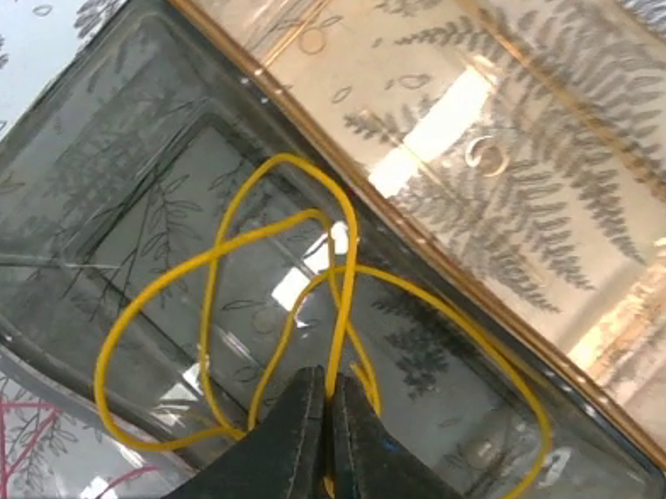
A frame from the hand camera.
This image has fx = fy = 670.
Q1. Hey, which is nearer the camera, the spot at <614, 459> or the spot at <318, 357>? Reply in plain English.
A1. The spot at <614, 459> is the nearer one.

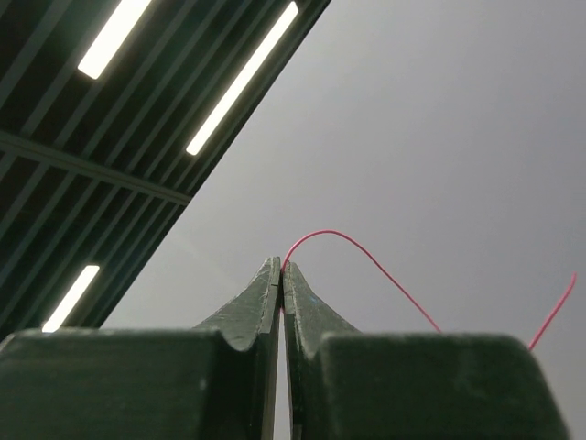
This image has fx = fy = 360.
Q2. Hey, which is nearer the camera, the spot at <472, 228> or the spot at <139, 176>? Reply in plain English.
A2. The spot at <472, 228> is the nearer one.

